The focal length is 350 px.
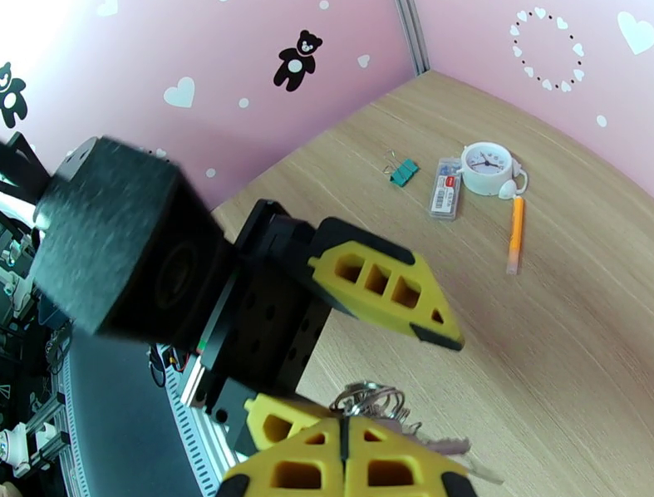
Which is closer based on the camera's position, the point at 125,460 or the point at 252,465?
the point at 252,465

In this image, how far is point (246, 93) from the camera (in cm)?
69.5

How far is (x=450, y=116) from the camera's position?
2.144 feet

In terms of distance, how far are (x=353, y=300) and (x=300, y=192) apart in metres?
0.558

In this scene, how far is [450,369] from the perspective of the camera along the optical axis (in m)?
0.386

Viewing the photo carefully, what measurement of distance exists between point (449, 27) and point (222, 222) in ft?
2.229

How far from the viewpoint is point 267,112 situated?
74.8 centimetres

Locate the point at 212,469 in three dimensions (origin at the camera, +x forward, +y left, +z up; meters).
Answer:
(0.403, 0.169, -0.314)

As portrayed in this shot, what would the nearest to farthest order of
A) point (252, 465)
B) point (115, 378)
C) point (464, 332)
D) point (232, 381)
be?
point (252, 465)
point (232, 381)
point (464, 332)
point (115, 378)

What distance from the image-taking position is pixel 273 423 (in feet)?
0.370

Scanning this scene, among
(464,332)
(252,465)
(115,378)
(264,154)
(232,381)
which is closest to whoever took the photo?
(252,465)

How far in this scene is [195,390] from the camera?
5.03 inches

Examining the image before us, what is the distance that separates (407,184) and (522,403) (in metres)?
0.394

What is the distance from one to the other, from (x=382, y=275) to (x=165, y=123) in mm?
686

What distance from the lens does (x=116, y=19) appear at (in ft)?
1.464

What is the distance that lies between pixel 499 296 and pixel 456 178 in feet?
0.699

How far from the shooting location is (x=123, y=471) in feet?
1.430

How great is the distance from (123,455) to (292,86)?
0.845 metres

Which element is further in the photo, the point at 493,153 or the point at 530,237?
the point at 493,153

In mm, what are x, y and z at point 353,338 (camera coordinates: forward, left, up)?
(457, -35, -120)

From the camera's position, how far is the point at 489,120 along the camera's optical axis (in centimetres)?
61.1

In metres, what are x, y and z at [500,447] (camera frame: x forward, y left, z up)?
(0.307, -0.194, -0.224)
